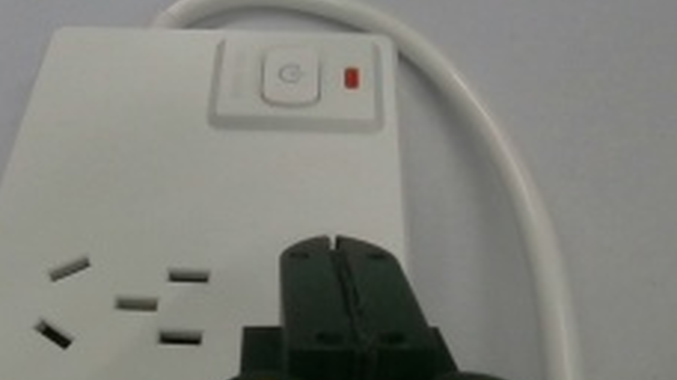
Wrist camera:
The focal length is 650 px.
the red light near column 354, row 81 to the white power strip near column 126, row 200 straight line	5.9 cm
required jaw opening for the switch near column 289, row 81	1.2 cm
